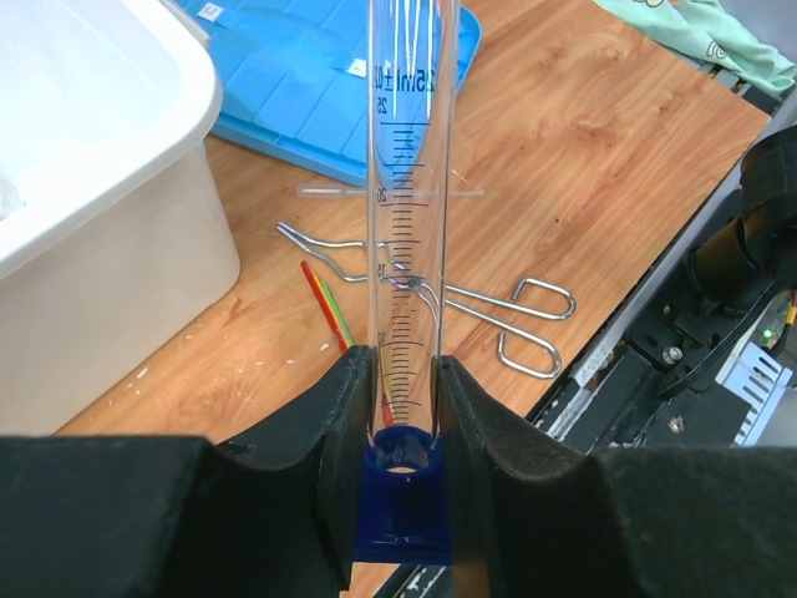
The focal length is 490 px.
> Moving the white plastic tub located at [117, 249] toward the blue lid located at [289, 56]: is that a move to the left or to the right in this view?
Right
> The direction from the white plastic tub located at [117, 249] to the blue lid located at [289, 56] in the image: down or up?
Up
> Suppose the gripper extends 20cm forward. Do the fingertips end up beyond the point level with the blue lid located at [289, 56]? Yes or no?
No
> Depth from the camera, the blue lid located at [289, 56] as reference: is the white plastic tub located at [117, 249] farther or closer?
Closer
